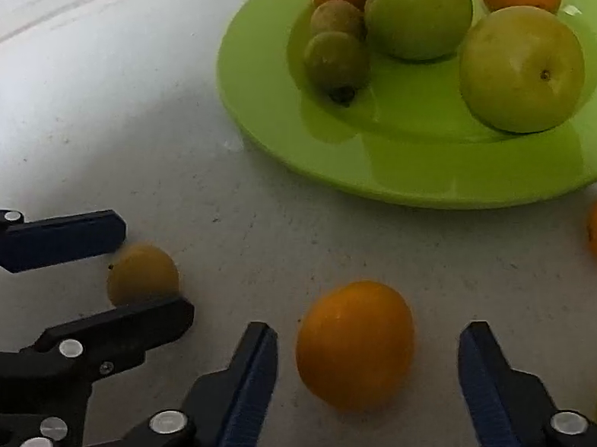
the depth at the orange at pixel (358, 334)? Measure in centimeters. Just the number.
11.9
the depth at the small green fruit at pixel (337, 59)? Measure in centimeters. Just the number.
18.8
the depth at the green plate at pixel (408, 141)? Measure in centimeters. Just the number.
18.3
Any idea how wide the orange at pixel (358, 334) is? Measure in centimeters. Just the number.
3.2
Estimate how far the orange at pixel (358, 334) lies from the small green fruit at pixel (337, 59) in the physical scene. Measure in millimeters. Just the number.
117
